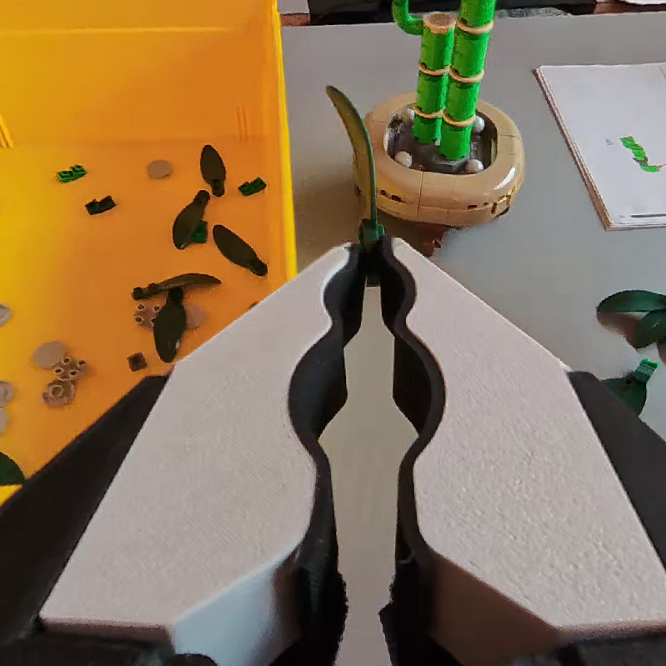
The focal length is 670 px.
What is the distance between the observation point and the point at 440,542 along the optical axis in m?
0.072

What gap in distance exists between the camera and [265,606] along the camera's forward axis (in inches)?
2.78

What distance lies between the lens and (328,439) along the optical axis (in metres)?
0.327

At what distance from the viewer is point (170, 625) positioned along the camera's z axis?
0.067m

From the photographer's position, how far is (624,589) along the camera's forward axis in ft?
0.217

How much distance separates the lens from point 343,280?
11.9cm

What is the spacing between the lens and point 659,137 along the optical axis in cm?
45.6

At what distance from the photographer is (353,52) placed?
52.3cm

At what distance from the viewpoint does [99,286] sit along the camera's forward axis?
0.379m
